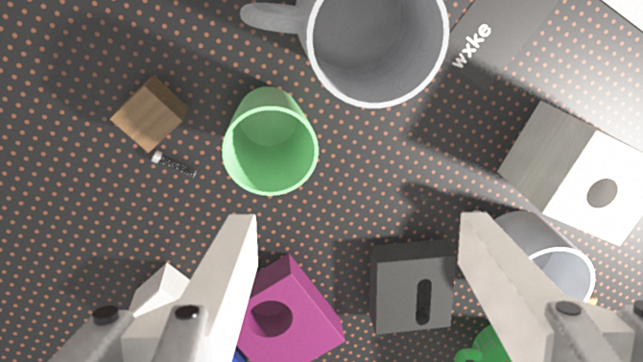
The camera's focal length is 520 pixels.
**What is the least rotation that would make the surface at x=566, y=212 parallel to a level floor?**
0°

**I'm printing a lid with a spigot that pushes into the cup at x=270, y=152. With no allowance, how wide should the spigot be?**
6 cm

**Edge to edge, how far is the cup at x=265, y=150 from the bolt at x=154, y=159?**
5 cm

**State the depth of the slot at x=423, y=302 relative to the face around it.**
2 cm

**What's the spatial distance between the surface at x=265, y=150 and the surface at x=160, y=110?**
8 cm

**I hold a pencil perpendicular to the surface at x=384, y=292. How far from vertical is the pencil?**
0°

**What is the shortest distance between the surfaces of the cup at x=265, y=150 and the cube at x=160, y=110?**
3 cm

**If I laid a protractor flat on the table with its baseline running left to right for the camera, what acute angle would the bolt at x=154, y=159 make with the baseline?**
30°

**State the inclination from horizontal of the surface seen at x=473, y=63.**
0°

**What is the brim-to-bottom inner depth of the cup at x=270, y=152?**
7 cm

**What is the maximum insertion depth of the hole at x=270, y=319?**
3 cm

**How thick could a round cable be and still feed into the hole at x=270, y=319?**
4 cm

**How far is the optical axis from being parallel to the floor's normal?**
25°

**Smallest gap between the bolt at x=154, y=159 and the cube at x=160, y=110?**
1 cm

